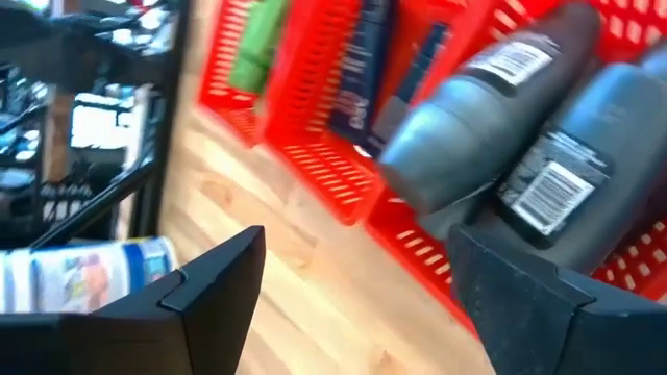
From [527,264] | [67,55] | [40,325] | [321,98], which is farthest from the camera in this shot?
[67,55]

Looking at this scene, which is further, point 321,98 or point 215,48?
point 215,48

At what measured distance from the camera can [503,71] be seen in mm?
129

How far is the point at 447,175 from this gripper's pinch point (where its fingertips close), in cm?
4.6

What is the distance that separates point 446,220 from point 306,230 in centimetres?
16.2

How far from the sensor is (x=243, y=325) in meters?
0.09

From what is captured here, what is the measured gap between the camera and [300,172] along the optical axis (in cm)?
23.4

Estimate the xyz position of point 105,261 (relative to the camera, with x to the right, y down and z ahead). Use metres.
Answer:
(-0.284, 0.094, 0.423)

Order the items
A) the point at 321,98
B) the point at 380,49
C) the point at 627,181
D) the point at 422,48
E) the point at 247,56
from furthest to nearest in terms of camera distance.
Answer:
1. the point at 247,56
2. the point at 321,98
3. the point at 380,49
4. the point at 422,48
5. the point at 627,181

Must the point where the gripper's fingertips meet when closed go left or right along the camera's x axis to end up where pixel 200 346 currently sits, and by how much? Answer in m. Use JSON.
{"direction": "left", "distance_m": 0.035}

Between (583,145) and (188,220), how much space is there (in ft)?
1.51

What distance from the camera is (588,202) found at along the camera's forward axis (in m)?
0.11

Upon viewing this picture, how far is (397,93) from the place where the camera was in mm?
218

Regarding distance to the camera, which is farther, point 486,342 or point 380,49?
point 380,49

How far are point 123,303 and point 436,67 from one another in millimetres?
154

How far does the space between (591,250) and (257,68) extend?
268 millimetres

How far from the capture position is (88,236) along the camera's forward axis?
0.49 metres

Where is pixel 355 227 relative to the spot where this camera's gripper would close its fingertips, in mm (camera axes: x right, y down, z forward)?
(9, 13, 160)

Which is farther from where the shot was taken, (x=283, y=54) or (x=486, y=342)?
(x=283, y=54)

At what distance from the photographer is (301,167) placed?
239 millimetres

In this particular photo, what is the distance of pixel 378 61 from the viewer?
23.3 cm

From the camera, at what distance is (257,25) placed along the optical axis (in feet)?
0.93

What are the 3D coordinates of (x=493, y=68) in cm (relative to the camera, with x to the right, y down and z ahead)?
(6.3, -4.6, 13.1)

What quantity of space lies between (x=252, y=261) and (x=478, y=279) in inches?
2.37

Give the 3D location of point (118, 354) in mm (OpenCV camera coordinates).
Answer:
(-27, 21, 42)

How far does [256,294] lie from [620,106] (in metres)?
0.13

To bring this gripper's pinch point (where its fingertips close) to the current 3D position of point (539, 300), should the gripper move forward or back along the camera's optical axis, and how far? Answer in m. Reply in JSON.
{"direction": "back", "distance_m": 0.041}
